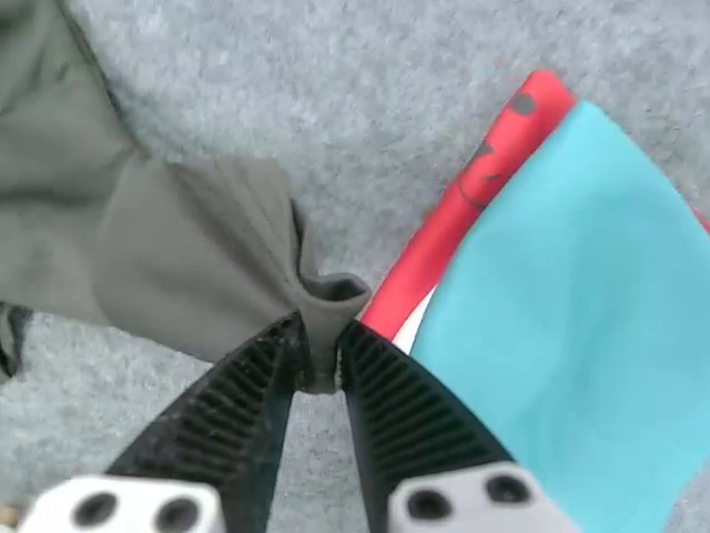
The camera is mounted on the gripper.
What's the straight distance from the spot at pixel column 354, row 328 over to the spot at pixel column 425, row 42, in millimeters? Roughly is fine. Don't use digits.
One hundred forty-one millimetres.
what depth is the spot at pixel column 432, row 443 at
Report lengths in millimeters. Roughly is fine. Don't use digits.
Eighty-eight millimetres.
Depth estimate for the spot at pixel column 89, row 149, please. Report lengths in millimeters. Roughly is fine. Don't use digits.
One hundred ninety-one millimetres.
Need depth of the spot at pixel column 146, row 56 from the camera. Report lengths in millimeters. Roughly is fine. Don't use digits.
Two hundred millimetres.
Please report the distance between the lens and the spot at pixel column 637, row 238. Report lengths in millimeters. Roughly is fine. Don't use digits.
One hundred ninety-eight millimetres.
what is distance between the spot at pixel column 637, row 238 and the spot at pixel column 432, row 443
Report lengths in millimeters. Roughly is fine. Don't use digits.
One hundred fifty-three millimetres.
